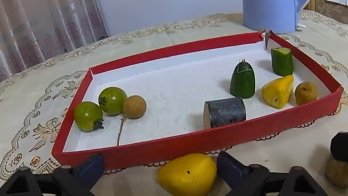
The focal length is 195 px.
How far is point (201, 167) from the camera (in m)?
0.134
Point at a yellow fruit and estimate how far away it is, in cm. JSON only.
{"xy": [187, 179], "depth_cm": 13.0}
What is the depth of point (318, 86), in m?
0.189
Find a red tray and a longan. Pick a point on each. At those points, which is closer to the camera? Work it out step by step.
Red tray: at (188, 144), depth ~ 15.4 cm
Longan: at (134, 107), depth ~ 21.3 cm
Depths: 15.4 < 21.3
Closer to the camera: red tray
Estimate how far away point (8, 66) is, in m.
0.696
